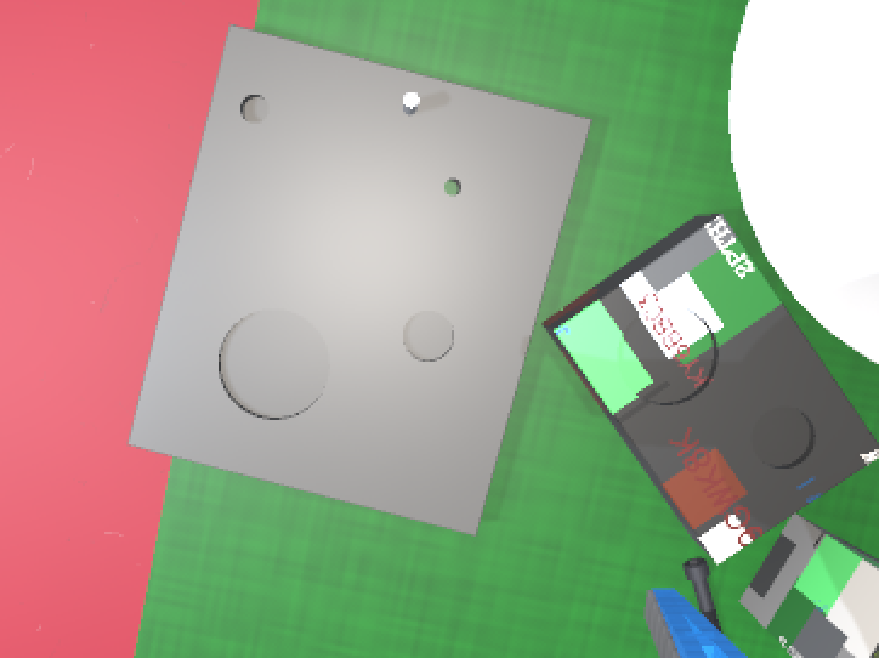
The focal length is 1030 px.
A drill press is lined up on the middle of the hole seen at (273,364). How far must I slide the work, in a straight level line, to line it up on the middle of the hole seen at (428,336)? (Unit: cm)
5.8 cm

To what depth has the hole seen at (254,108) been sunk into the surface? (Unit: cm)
0.9 cm

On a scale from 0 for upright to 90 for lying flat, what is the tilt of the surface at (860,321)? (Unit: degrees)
66 degrees

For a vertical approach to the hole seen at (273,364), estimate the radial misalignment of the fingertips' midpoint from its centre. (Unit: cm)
2.9 cm

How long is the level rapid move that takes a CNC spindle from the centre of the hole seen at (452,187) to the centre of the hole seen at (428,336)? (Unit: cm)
5.5 cm

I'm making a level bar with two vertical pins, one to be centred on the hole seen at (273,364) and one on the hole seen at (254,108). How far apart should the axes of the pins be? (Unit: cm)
9.3 cm

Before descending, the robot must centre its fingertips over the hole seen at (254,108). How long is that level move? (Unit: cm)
10.8 cm

